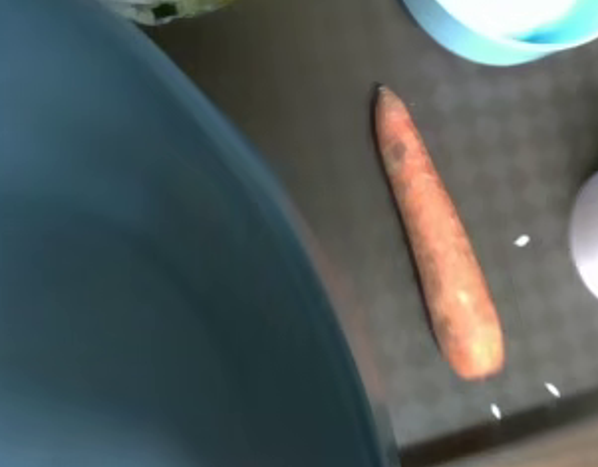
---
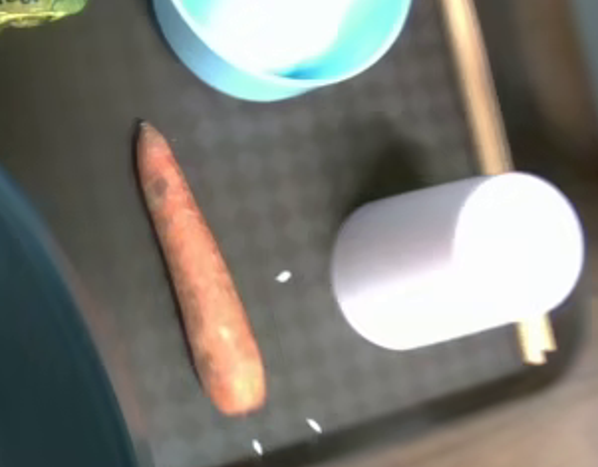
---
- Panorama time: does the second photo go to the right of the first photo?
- Yes.
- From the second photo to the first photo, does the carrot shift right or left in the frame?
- Right.
